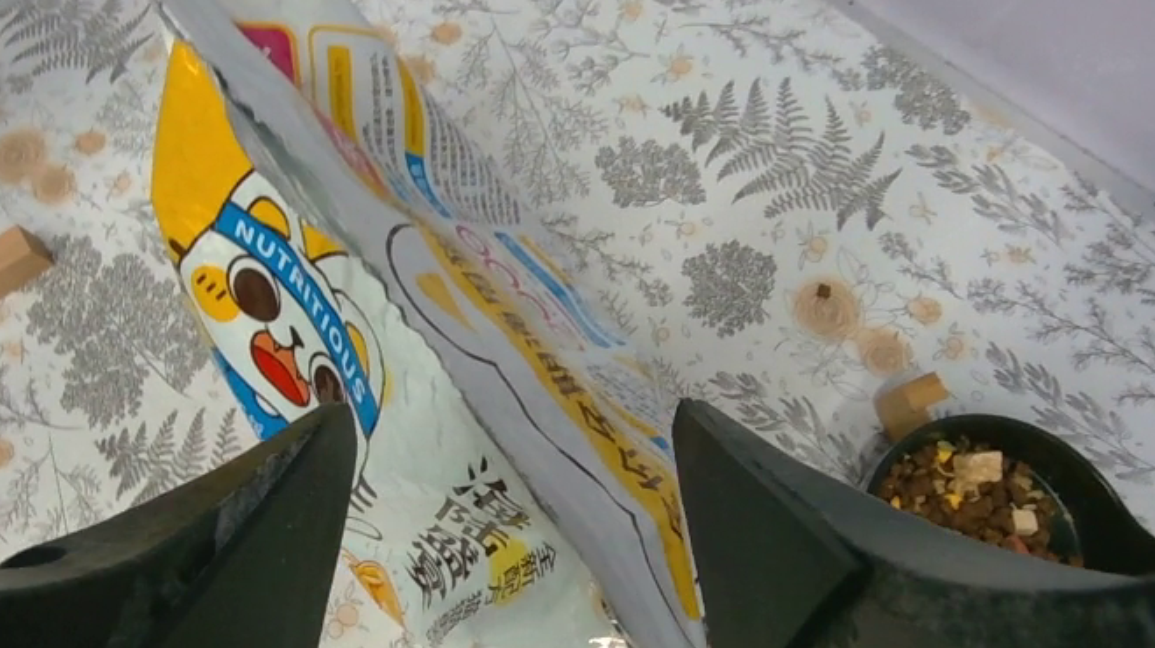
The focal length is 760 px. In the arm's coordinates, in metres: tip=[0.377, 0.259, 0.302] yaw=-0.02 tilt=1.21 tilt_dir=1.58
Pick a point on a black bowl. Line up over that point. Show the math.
Black bowl: pixel (1101, 533)
Going straight down, the gripper lands at: (558, 526)
Gap right in the picture ≈ 0.269 m
Gap up in the picture ≈ -0.008 m
Picture right, in the arm's axes = (cos(yaw), sin(yaw)) = (cos(-0.02), sin(-0.02)) = (1.000, -0.020)
Picture up, in the arm's axes = (-sin(yaw), cos(yaw)) = (0.020, 1.000)
Move = gap right × picture right + gap up × picture up = 0.269 × (1.000, -0.020) + (-0.008) × (0.020, 1.000) = (0.269, -0.013) m
Target = tip + move = (0.377, 0.259) + (0.269, -0.013) = (0.646, 0.246) m
Length of the move = √(0.269² + (-0.013)²) = 0.269 m
Already lined up (within 0.02 m)? 0.269 ≥ 0.02, so no
